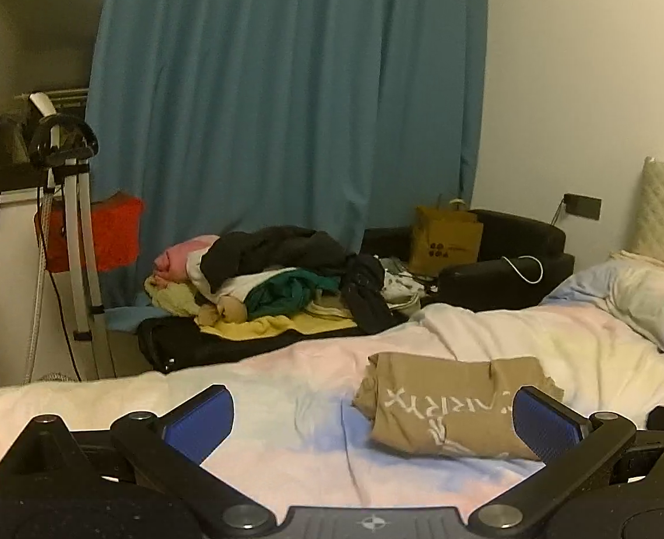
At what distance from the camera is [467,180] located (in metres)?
2.06

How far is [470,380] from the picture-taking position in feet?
1.88

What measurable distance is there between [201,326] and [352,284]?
0.47 m

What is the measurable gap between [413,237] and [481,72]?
940 millimetres

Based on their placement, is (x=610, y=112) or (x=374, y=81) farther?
(x=374, y=81)

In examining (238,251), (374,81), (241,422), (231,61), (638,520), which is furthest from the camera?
(374,81)

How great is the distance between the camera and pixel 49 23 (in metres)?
1.27

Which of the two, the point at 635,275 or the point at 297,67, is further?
the point at 297,67

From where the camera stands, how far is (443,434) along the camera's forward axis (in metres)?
0.47

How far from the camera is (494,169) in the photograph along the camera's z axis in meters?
1.96

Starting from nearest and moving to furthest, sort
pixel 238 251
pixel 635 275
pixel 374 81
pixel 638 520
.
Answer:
pixel 638 520 < pixel 635 275 < pixel 238 251 < pixel 374 81

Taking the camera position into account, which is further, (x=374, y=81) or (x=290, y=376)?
(x=374, y=81)

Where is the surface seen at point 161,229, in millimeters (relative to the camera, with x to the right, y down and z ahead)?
(-606, -145, 1468)

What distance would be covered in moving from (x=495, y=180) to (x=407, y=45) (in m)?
0.76

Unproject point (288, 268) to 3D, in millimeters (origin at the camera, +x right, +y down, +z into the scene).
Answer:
(-125, -2, 1265)

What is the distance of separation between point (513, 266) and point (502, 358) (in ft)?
2.62

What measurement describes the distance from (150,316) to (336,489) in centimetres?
102.2

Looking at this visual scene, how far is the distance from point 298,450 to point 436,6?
78.62 inches

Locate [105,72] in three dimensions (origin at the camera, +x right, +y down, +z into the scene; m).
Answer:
(-0.768, -0.656, 1.210)

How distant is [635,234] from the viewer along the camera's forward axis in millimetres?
1250

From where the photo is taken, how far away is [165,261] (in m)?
1.31

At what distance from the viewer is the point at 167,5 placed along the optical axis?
1.27 m

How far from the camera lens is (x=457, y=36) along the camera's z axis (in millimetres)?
1836
